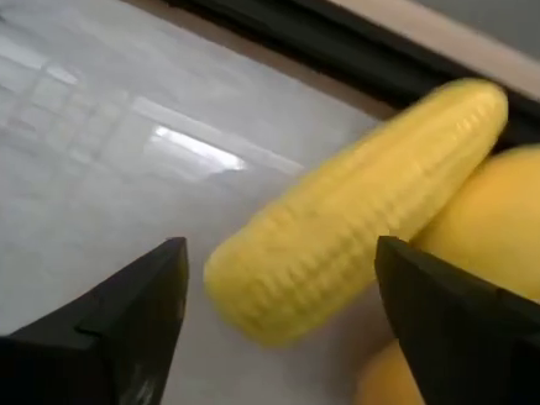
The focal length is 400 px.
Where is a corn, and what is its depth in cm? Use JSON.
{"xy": [288, 271], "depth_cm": 11.8}
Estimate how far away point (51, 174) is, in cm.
17.5
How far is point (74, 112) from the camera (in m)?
0.176
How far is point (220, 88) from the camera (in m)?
0.177
